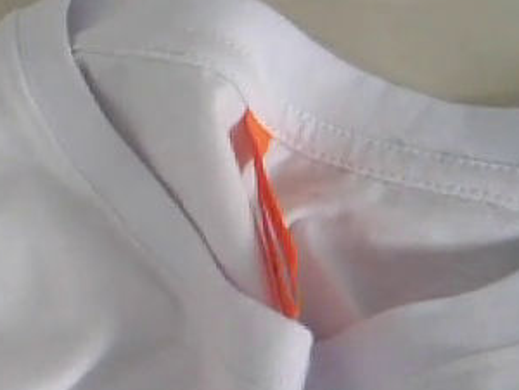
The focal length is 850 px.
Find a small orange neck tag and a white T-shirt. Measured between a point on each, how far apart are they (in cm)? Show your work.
Small orange neck tag: at (281, 250), depth ~ 21.3 cm
White T-shirt: at (11, 285), depth ~ 23.5 cm
Gap across the image ~ 7.2 cm
Depth gap = 23.5 - 21.3 = 2.2 cm
Straight-line distance = sqrt(gap across the image**2 + depth gap**2) = sqrt(7.2**2 + 2.2**2) = 7.5 cm
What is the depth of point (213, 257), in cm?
22.1
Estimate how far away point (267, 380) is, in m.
0.215
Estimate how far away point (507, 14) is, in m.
0.204
